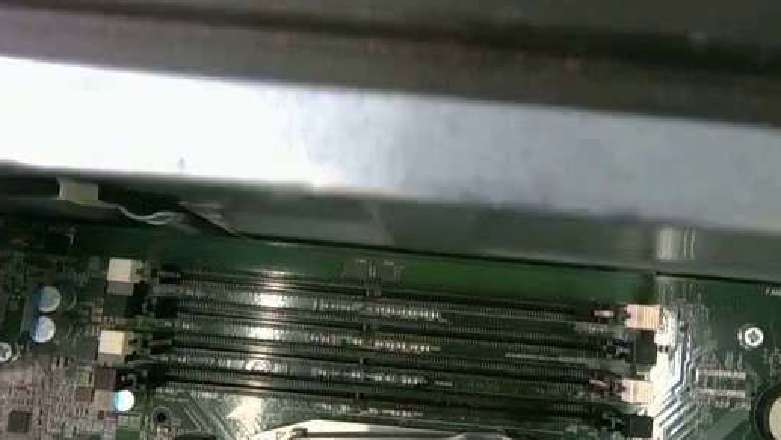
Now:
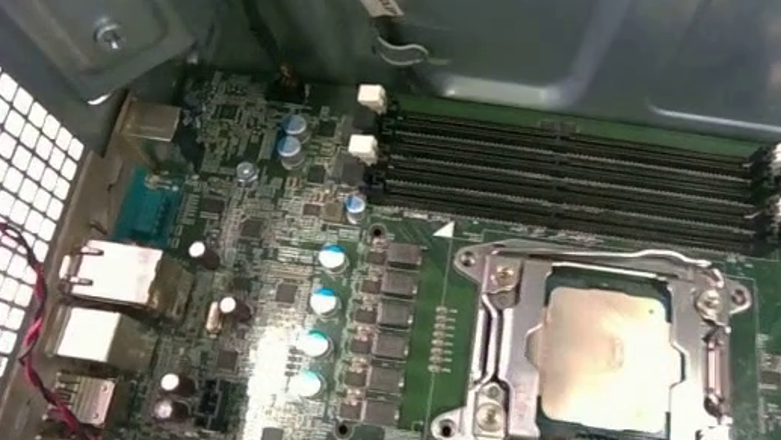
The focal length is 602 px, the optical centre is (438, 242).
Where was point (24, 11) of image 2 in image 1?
out of view
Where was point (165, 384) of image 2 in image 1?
out of view
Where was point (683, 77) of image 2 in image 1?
[502, 242]
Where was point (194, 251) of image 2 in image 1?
out of view
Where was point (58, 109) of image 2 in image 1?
out of view
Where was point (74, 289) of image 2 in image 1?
out of view
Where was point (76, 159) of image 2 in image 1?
out of view
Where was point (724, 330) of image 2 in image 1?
out of view
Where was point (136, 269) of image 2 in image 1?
out of view
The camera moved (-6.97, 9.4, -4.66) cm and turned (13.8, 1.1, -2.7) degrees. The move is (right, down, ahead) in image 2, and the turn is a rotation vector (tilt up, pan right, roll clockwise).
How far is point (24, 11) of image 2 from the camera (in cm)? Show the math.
Same point in image 1: out of view, so can't triangulate
Estimated depth ≈ 13.5 cm
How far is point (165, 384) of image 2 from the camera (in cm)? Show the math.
Same point in image 1: out of view, so can't triangulate
Estimated depth ≈ 17.7 cm
